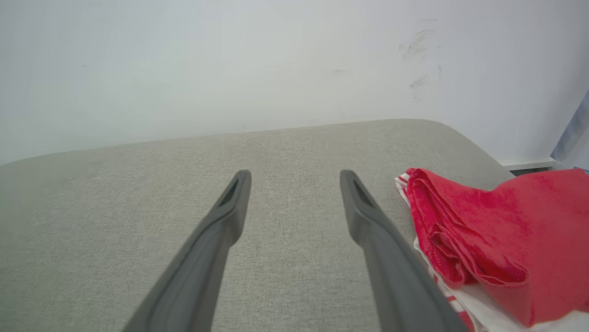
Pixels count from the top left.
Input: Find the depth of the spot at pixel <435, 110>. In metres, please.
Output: 0.614
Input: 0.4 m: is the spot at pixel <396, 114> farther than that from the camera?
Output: yep
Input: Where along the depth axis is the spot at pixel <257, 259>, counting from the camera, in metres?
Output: 0.222
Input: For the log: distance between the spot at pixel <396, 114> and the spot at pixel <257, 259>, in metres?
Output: 0.562
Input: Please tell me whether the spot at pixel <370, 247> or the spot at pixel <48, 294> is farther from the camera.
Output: spot at pixel <48, 294>
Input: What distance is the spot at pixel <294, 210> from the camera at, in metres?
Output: 0.268
